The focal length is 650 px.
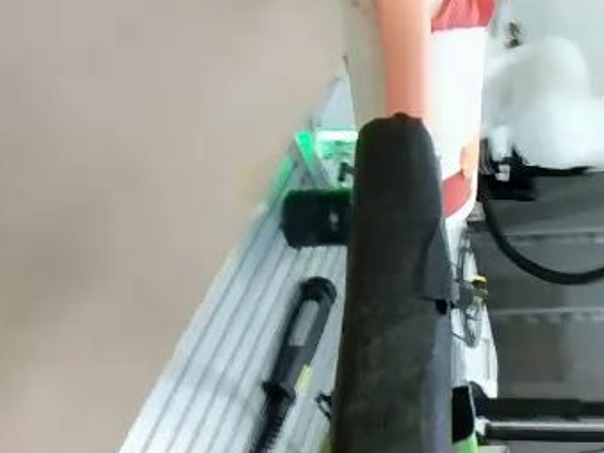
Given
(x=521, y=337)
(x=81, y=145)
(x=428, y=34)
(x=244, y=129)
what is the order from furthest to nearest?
(x=521, y=337)
(x=244, y=129)
(x=81, y=145)
(x=428, y=34)

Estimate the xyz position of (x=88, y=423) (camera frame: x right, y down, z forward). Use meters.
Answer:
(-0.122, 0.111, 0.341)

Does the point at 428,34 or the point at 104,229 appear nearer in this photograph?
the point at 428,34

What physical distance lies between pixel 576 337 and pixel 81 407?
326.4 centimetres

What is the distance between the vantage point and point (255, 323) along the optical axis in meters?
0.78

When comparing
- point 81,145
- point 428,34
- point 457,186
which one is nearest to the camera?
point 428,34

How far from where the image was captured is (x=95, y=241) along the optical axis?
1.182ft

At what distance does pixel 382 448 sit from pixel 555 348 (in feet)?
11.15

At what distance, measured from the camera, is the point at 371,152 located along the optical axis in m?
0.15

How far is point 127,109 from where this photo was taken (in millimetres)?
389

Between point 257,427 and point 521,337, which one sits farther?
point 521,337

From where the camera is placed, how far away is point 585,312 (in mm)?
3241

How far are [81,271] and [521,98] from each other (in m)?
0.64

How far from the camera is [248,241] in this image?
789mm

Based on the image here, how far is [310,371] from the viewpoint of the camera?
85.0 cm

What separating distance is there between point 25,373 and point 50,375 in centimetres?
1.8

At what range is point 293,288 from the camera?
86.2 centimetres

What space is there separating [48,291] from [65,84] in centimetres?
11.4

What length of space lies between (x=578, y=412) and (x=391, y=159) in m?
0.54

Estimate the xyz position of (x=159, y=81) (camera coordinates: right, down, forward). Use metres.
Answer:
(-0.095, -0.096, 0.416)

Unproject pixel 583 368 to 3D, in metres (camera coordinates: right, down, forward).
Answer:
(1.430, 0.728, 3.030)

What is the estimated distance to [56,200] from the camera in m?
0.33

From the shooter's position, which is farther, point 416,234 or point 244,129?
point 244,129
